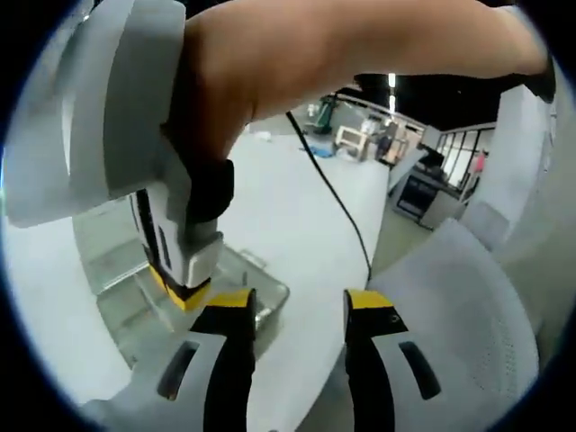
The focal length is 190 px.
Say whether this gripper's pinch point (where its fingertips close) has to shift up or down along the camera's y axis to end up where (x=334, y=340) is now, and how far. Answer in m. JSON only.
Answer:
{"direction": "down", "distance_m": 0.099}

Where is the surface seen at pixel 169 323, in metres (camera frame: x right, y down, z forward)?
(-0.128, 0.117, 0.137)

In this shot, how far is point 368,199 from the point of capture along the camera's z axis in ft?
1.994

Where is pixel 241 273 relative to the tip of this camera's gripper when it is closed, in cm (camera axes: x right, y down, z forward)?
(-5.7, 2.1, 7.5)

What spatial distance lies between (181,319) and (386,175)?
4.019 feet

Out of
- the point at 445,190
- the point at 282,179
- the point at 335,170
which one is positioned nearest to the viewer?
the point at 282,179

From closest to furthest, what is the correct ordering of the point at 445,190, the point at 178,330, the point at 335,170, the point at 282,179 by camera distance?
1. the point at 178,330
2. the point at 282,179
3. the point at 335,170
4. the point at 445,190

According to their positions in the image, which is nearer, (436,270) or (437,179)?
(436,270)

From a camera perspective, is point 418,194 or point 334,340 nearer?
point 334,340

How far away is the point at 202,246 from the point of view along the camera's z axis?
0.245ft

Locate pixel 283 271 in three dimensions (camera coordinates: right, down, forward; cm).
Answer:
(-1.6, 8.7, 25.6)

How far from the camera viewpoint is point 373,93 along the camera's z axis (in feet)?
12.758

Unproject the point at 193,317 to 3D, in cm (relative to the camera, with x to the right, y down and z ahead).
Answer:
(-10.7, 11.4, 15.5)

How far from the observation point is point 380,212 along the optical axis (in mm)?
531

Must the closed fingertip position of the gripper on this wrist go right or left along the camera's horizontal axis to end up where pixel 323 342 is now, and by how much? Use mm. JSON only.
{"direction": "right", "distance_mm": 34}

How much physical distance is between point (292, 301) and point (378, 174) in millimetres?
1021

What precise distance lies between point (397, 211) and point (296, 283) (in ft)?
9.823

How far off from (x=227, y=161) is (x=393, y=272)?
26.5 cm

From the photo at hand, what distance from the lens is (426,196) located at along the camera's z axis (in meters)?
2.465

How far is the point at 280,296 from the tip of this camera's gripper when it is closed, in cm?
5.7

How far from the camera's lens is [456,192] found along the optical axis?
214.9 centimetres

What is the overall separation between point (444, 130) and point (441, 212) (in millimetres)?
2873

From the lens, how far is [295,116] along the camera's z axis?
143.2 centimetres

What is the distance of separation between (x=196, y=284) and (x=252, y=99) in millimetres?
89

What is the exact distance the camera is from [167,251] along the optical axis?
74 millimetres

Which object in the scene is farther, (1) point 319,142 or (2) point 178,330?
(1) point 319,142

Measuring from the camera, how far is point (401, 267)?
0.233 meters
